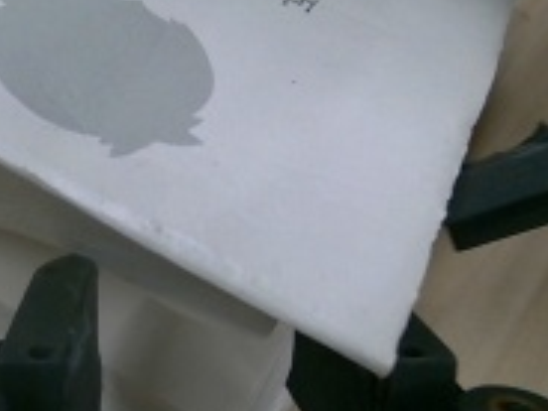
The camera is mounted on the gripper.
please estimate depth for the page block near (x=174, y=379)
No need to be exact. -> 12 cm
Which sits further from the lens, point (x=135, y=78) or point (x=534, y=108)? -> Point (x=534, y=108)
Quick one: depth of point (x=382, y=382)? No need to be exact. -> 7 cm
